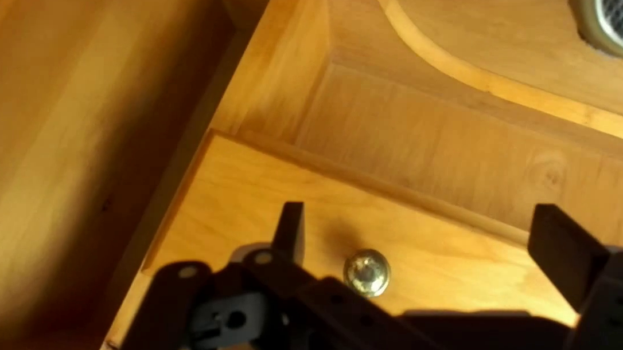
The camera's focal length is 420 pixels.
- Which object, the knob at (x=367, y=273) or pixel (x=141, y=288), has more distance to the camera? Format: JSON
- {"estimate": "pixel (x=141, y=288)"}
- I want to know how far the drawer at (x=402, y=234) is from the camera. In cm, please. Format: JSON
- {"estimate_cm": 20.6}
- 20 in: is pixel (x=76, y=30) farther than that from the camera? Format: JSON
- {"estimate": false}
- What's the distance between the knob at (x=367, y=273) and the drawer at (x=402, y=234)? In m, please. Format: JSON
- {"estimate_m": 0.031}
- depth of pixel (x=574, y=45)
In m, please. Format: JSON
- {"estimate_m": 0.281}
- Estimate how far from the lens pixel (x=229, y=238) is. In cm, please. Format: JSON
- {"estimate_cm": 21.4}
